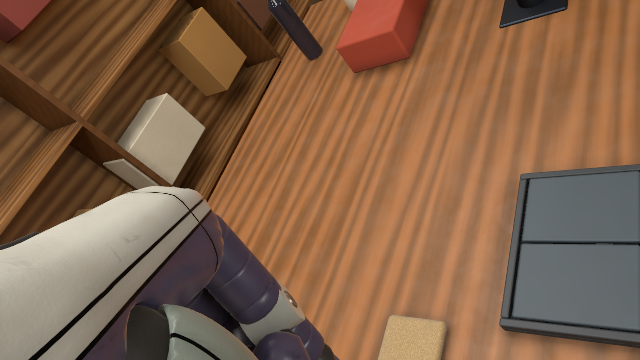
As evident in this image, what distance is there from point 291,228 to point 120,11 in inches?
56.24

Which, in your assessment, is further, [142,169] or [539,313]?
[142,169]

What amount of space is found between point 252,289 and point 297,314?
0.02m

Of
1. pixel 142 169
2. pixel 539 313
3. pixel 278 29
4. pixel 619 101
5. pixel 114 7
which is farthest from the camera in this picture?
pixel 278 29

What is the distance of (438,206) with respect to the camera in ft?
2.79

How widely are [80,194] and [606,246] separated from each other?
1725 millimetres

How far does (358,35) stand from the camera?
1200mm

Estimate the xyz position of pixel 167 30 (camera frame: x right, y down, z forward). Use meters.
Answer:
(-0.693, -0.679, 2.106)

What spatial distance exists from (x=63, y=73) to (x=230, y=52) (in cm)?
68.9

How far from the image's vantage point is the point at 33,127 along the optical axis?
1.66 metres

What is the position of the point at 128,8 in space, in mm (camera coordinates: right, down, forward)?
(-813, -728, 1969)

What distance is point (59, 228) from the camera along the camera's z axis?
0.291ft

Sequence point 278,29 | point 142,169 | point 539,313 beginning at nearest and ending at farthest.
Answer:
point 539,313
point 142,169
point 278,29

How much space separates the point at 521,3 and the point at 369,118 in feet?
1.37

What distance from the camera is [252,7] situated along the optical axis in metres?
2.23

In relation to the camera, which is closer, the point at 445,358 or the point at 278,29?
the point at 445,358

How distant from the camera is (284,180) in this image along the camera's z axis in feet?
3.89

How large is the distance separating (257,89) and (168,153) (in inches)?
23.44

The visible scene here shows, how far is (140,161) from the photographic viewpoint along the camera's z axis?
171.1 cm

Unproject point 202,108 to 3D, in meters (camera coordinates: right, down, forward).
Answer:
(-0.563, -0.342, 2.219)

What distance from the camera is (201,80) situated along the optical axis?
6.830ft

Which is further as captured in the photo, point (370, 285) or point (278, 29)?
point (278, 29)

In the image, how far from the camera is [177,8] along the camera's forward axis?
215.5 centimetres
